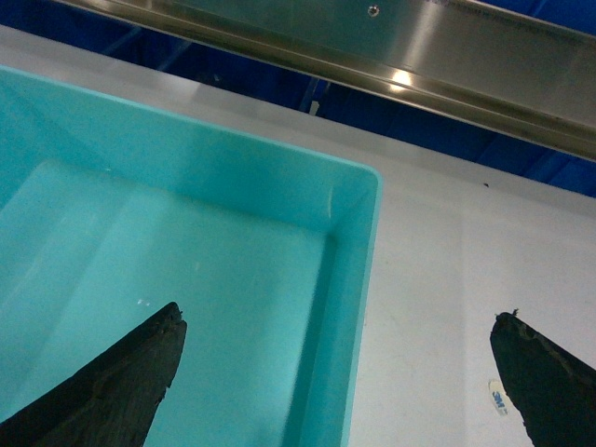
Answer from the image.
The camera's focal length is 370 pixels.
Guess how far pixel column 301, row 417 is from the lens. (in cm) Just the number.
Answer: 27.7
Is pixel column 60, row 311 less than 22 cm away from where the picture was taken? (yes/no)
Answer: no
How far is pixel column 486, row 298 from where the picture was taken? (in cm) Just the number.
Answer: 35.2
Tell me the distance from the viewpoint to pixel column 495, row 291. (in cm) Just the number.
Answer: 35.8
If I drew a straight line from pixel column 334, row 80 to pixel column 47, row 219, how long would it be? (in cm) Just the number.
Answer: 28.6
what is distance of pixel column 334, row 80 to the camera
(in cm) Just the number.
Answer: 35.3
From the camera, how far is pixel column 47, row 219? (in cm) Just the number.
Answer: 32.3
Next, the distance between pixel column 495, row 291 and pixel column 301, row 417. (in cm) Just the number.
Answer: 21.8
